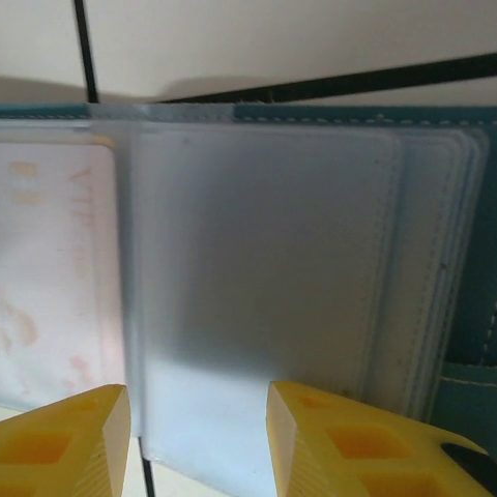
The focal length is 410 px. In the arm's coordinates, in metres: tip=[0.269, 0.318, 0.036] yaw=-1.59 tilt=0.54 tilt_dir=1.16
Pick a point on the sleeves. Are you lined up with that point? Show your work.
Sleeves: pixel (262, 280)
Going straight down, the gripper lands at: (223, 374)
Error right in the image: about 0.009 m
Error up in the image: about 0.027 m
Image right, in the arm's axes = (cos(yaw), sin(yaw)) = (cos(-1.59), sin(-1.59)) = (-0.019, -1.000)
Image up, in the arm's axes = (-sin(yaw), cos(yaw)) = (1.000, -0.019)
Move = error right * image right + error up * image up = 0.009 * (-0.019, -1.000) + 0.027 * (1.000, -0.019) = (0.027, -0.010) m
Target = tip + move = (0.269, 0.318) + (0.027, -0.010) = (0.296, 0.308) m
Distance to move = sqrt(0.027^2 + (-0.010)^2) = 0.029 m
Lined up (within 0.02 m)? 0.029 >= 0.02, so no
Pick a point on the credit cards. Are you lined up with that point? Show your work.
Credit cards: pixel (24, 280)
Going straight down, the gripper lands at: (223, 374)
Error right in the image: about -0.063 m
Error up in the image: about 0.019 m
Image right, in the arm's axes = (cos(yaw), sin(yaw)) = (cos(-1.59), sin(-1.59)) = (-0.019, -1.000)
Image up, in the arm's axes = (-sin(yaw), cos(yaw)) = (1.000, -0.019)
Move = error right * image right + error up * image up = -0.063 * (-0.019, -1.000) + 0.019 * (1.000, -0.019) = (0.020, 0.063) m
Target = tip + move = (0.269, 0.318) + (0.020, 0.063) = (0.289, 0.381) m
Distance to move = sqrt(0.020^2 + 0.063^2) = 0.066 m
Lined up (within 0.02 m)? 0.066 >= 0.02, so no
